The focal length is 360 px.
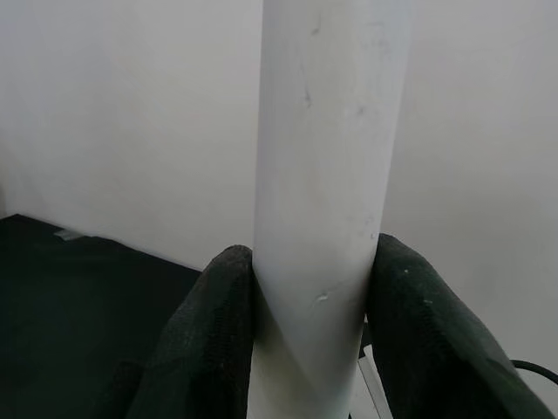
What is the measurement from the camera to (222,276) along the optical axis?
0.076m

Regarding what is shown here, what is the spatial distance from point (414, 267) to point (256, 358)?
44mm

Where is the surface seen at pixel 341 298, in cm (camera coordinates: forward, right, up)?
(7.8, 1.2, -1.9)

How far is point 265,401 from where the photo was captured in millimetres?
92

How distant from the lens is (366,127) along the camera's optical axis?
0.225 feet

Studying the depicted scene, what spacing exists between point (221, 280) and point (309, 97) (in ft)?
0.133

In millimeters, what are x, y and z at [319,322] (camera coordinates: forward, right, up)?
(78, 8, -25)

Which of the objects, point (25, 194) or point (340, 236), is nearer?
point (340, 236)

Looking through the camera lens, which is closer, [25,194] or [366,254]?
[366,254]

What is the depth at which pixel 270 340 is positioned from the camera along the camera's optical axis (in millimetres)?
83

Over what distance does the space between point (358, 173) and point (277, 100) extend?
0.84 inches

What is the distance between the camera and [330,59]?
0.064 metres

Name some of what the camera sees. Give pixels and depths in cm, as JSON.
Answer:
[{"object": "leg", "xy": [323, 157], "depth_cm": 6.8}]

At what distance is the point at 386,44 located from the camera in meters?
0.066

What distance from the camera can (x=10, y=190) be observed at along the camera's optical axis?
34.27 inches

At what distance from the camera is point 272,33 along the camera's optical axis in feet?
0.227

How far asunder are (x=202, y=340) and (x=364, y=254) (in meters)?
0.037

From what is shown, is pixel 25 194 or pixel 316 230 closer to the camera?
pixel 316 230
